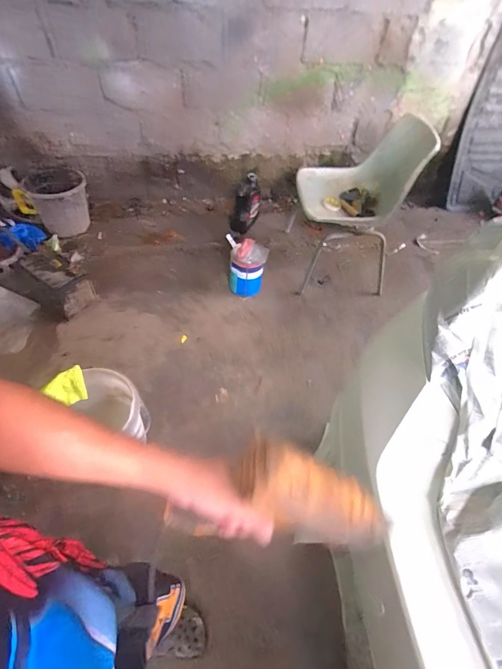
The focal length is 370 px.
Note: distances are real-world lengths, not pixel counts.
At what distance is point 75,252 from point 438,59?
199.6cm

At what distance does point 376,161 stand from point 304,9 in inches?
26.63

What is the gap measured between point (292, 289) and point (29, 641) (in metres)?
1.686

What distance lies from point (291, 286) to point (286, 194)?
0.842 meters

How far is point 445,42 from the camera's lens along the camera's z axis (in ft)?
5.456

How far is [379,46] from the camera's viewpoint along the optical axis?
1712 mm

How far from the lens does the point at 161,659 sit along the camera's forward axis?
1.005 meters

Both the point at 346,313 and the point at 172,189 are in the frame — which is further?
the point at 172,189

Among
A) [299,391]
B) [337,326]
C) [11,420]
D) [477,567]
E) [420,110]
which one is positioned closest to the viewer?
[11,420]

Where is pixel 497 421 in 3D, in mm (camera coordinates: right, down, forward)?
(393, 139, 589)

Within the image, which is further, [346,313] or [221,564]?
[346,313]

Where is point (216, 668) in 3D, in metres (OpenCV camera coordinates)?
(-0.095, 0.918, 1.014)

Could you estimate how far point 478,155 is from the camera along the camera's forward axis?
6.735 ft

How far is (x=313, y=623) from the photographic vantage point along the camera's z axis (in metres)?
1.046

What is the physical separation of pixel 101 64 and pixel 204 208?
34.24 inches

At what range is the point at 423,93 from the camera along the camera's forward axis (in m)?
1.855

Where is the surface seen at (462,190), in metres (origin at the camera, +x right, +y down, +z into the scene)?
(1.231, -0.839, 2.154)

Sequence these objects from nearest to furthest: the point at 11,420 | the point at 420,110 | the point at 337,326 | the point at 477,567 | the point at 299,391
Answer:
the point at 11,420
the point at 477,567
the point at 299,391
the point at 337,326
the point at 420,110

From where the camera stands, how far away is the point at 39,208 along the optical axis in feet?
6.415

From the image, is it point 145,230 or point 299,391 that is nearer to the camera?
point 299,391

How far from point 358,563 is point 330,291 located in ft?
3.878

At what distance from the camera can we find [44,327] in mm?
1672

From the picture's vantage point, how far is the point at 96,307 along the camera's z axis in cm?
173.7
